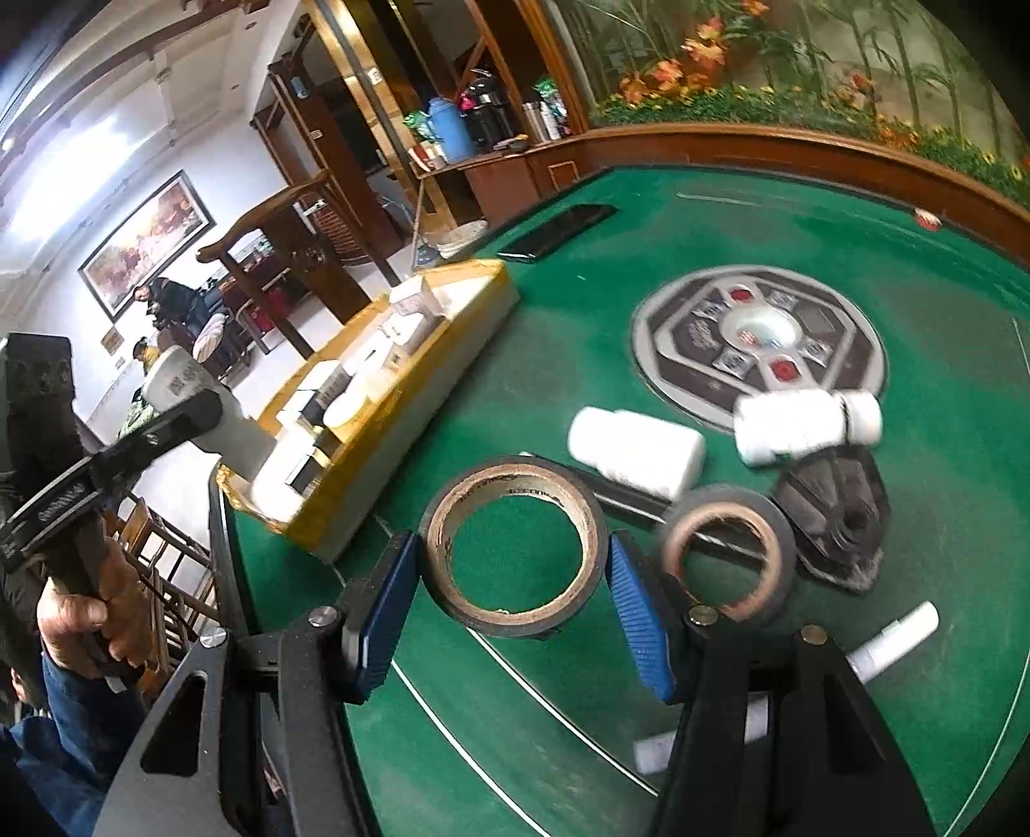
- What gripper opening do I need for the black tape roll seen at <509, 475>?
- about 5.5 cm
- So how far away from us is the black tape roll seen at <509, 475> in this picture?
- about 12.9 cm
